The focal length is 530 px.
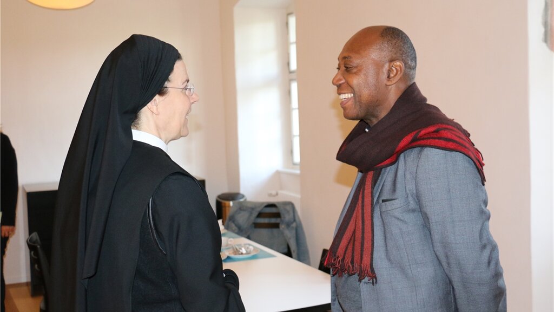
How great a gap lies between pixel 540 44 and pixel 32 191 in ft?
16.1

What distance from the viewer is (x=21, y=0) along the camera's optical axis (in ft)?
19.7

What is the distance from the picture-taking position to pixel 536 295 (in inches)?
90.4

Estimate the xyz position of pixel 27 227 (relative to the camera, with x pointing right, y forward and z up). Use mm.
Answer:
(-2777, 5949, -791)

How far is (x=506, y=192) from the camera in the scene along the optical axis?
239 cm

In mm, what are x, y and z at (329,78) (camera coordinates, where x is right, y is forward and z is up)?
(410, 4195, 605)

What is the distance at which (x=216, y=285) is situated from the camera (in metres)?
1.39

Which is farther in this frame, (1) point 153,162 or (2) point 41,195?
(2) point 41,195

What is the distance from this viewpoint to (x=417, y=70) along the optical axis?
3000 millimetres

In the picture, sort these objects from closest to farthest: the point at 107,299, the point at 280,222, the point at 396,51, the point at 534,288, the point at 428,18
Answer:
the point at 107,299, the point at 396,51, the point at 534,288, the point at 428,18, the point at 280,222

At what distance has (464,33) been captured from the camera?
2.61m

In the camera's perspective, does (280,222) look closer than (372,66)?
No

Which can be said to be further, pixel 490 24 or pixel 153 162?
pixel 490 24

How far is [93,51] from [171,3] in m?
1.12

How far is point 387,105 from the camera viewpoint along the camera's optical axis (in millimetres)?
1748

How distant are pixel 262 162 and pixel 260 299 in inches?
157

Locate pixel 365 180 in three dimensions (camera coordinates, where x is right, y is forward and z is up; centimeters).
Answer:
(28, 168, -8)

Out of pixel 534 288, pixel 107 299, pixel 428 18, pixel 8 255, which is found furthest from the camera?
pixel 8 255

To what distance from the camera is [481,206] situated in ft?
4.76

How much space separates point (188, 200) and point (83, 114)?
395 millimetres

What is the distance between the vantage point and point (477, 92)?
2.53 m

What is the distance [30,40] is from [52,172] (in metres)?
1.51

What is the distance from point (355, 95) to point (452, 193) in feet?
1.59
